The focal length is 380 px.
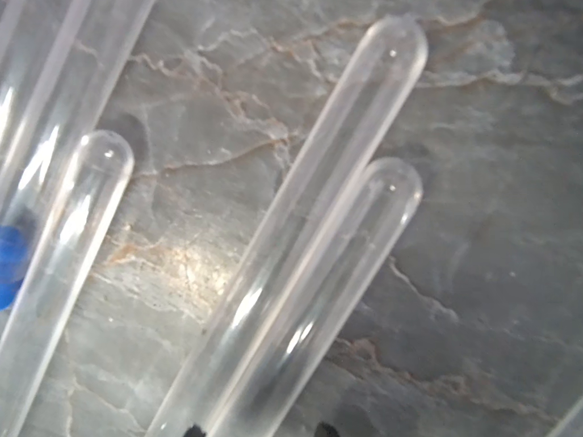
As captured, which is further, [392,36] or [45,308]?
[45,308]

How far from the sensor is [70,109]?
0.318 ft

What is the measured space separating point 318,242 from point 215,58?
0.158 feet

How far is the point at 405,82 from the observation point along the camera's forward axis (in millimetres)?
87

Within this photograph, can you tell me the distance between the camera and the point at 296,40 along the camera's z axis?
0.290 ft

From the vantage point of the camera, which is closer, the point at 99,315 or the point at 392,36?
the point at 392,36

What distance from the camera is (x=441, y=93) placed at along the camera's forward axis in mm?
87

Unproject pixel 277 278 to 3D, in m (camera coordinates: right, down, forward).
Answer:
(-0.004, 0.014, 0.098)

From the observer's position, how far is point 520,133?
3.43 inches

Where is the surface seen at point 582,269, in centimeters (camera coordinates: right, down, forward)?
(6.3, 1.1, 9.0)

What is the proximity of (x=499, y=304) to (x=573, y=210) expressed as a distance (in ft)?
0.08

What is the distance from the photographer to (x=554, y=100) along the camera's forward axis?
85 mm

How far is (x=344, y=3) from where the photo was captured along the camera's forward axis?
3.40 inches

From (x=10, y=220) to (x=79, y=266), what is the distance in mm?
25

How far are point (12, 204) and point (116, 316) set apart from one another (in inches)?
1.68

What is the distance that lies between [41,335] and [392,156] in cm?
11.1

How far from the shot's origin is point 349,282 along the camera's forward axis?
0.10 metres

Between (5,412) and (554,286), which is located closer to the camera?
(554,286)

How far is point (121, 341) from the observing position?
107mm

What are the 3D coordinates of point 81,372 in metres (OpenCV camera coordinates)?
(-0.065, 0.044, 0.111)
